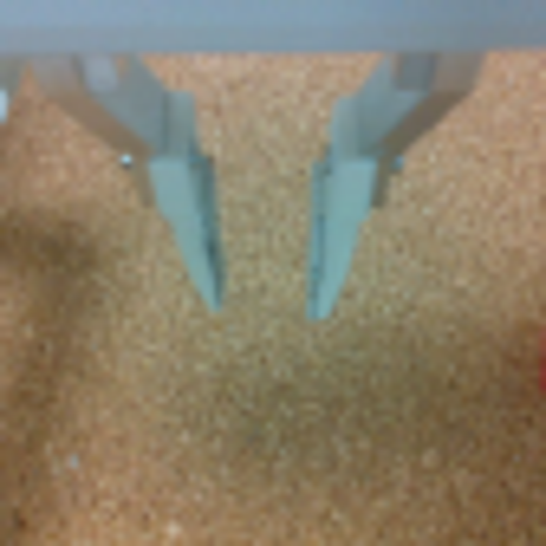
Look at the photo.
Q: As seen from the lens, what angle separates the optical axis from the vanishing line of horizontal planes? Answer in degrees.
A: 56
